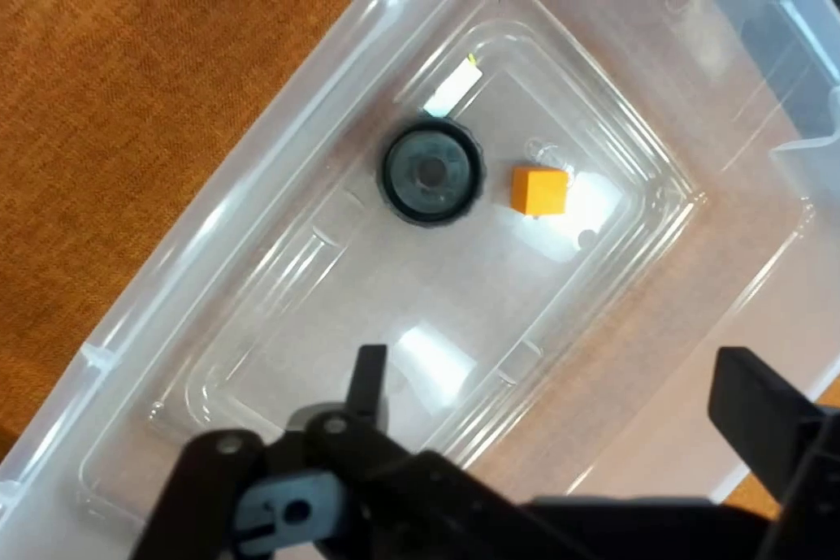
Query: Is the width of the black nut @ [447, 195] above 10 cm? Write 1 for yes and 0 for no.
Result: 0
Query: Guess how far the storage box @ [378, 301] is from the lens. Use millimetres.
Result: 368
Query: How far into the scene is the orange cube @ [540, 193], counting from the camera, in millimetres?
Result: 341
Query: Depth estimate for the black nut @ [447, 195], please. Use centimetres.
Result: 34.2
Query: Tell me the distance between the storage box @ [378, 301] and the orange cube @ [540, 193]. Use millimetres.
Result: 118
